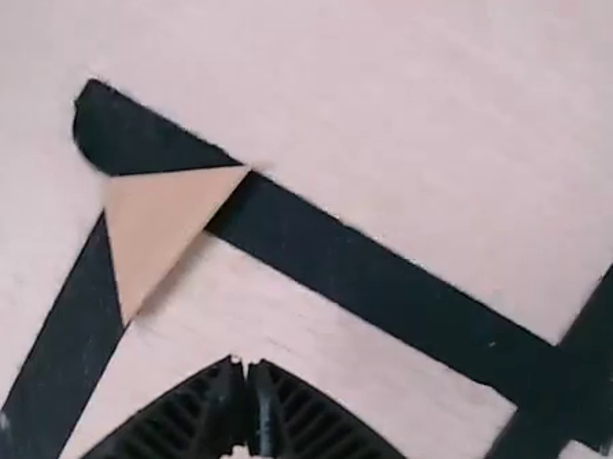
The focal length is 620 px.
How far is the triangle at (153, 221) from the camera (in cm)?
15.2
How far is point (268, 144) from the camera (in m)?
0.15
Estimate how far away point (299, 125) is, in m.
0.15
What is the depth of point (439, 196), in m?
0.15
